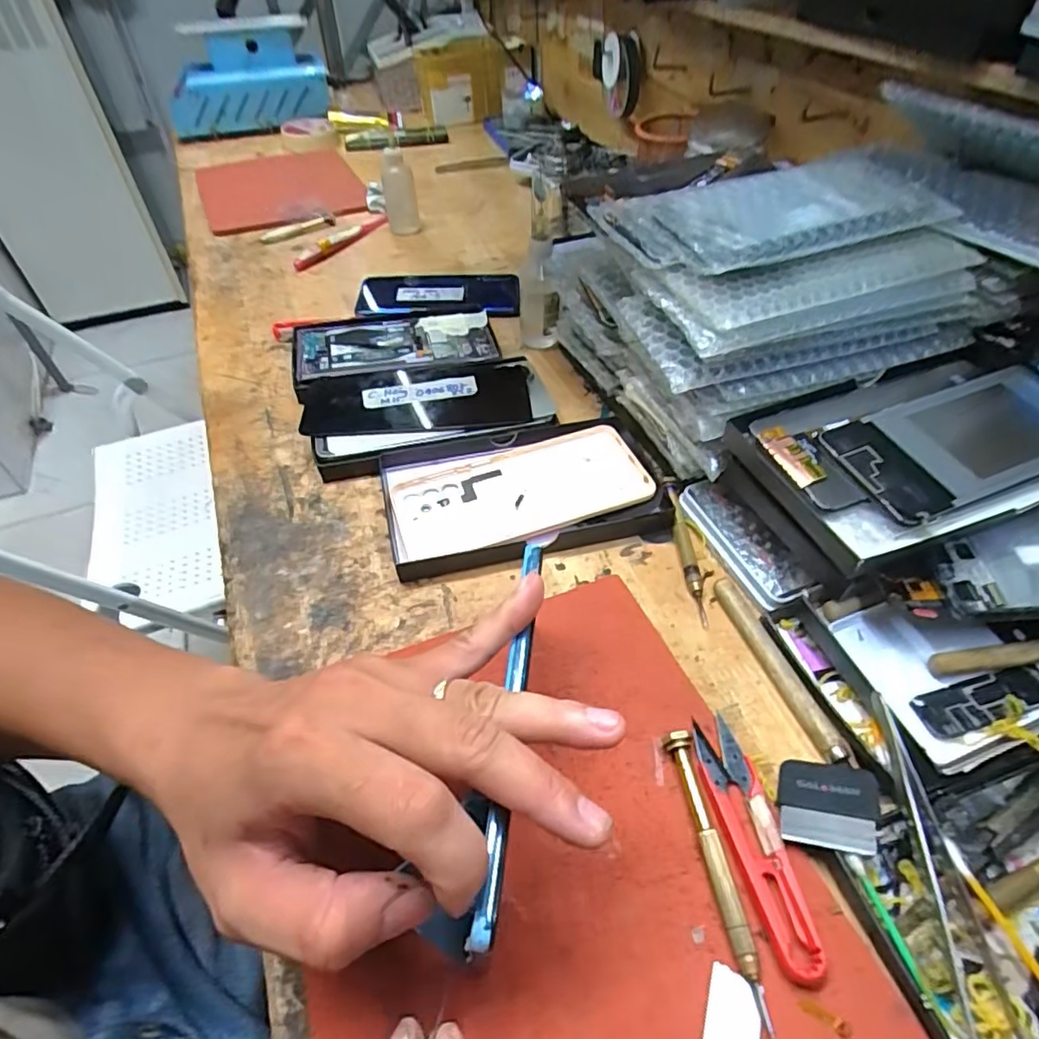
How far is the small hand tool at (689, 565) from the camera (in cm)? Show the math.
Opposite edges: (668, 492), (707, 621)
Physical size across the line of sight ~ 8.2 cm
Apparent size = sqrt((707 - 668)**2 + (621 - 492)**2) = 135 px
Focal length ~ 600 px
Depth = focal length * physical size / apparent size = 600 * 8.2 / 135 = 36.4 cm
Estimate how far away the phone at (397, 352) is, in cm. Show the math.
Opposite edges: (292, 358), (493, 331)
Physical size across the line of sight ~ 17.2 cm
Apparent size = sqrt((493 - 292)**2 + (358 - 331)**2) = 203 px
Depth = focal length * physical size / apparent size = 600 * 17.2 / 203 = 50.8 cm
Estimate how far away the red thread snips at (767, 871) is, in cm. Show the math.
Opposite edges: (699, 725), (804, 987)
Physical size across the line of sight ~ 11.8 cm
Apparent size = sqrt((804 - 699)**2 + (987 - 725)**2) = 282 px
Depth = focal length * physical size / apparent size = 600 * 11.8 / 282 = 25.1 cm
